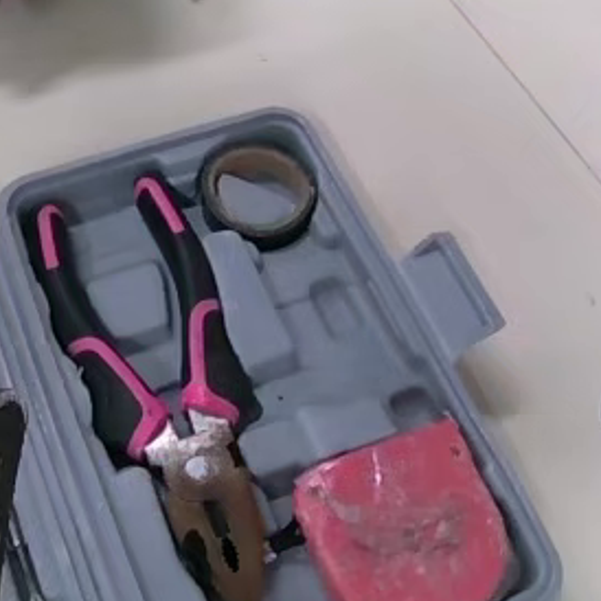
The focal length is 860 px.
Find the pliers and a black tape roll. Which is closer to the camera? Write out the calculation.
Pliers: at (211, 507), depth ≈ 25.4 cm
Black tape roll: at (255, 163), depth ≈ 32.0 cm
Compare the depths: 25.4 < 32.0
Closer to the camera: pliers
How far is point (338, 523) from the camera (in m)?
0.25
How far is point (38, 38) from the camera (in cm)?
36.0
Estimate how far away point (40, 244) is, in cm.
29.3
